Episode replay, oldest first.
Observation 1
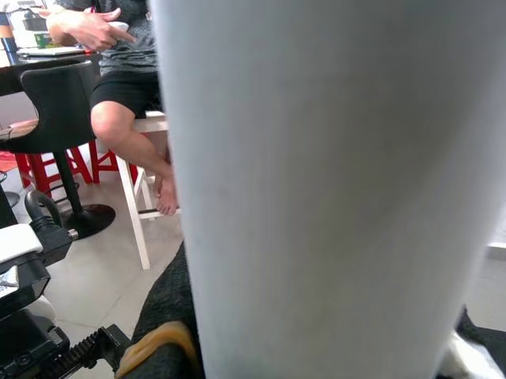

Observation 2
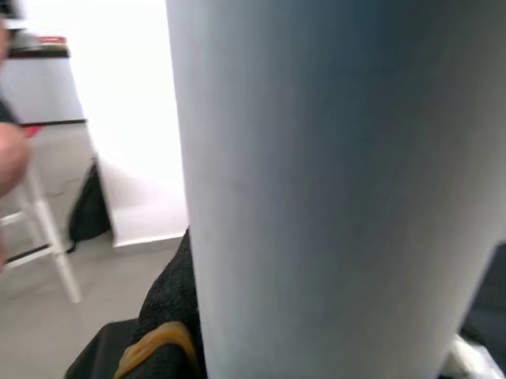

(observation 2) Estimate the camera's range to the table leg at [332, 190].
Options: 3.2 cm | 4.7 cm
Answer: 4.7 cm
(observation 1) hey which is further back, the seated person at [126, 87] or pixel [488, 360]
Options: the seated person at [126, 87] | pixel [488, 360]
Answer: the seated person at [126, 87]
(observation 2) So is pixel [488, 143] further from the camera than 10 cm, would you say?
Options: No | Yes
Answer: No
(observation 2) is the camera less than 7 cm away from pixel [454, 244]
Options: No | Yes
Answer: Yes
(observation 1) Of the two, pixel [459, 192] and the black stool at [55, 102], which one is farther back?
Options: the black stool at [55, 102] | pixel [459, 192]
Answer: the black stool at [55, 102]
